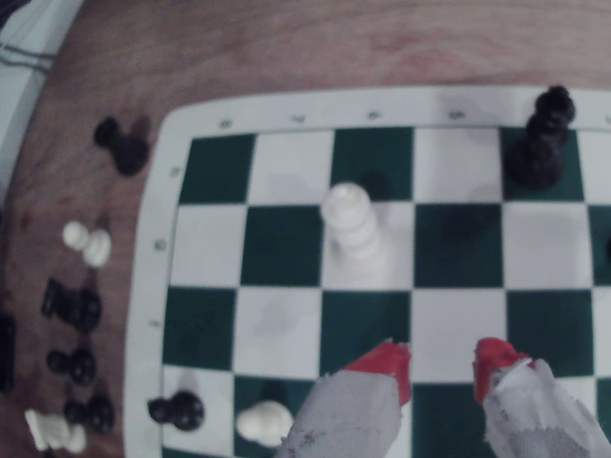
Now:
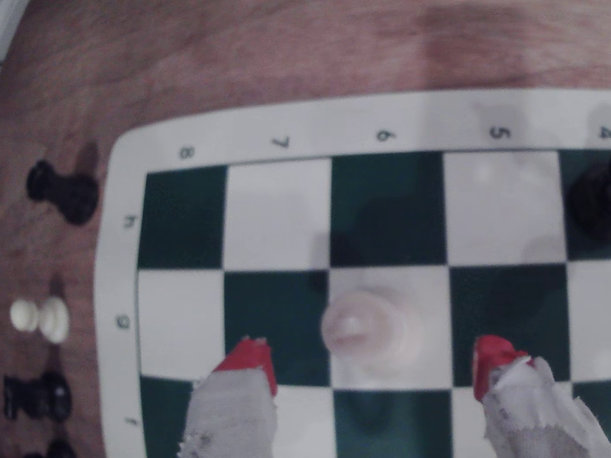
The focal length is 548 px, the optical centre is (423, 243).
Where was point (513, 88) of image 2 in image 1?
[468, 86]
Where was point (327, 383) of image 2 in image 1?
[319, 286]
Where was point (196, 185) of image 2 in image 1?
[230, 146]
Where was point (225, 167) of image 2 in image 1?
[255, 135]
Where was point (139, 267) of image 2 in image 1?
[180, 204]
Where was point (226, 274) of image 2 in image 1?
[250, 208]
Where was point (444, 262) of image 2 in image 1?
[411, 200]
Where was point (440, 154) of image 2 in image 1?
[413, 129]
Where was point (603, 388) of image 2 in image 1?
[533, 297]
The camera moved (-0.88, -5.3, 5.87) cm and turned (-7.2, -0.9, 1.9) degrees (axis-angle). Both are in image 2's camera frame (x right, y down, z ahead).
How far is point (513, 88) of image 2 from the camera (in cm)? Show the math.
Match in image 1: (468, 86)
Lens distortion: too large to triangulate
Depth ≈ 18.1 cm
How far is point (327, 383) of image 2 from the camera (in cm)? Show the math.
Match in image 1: (319, 286)
Lens distortion: too large to triangulate
Depth ≈ 16.5 cm
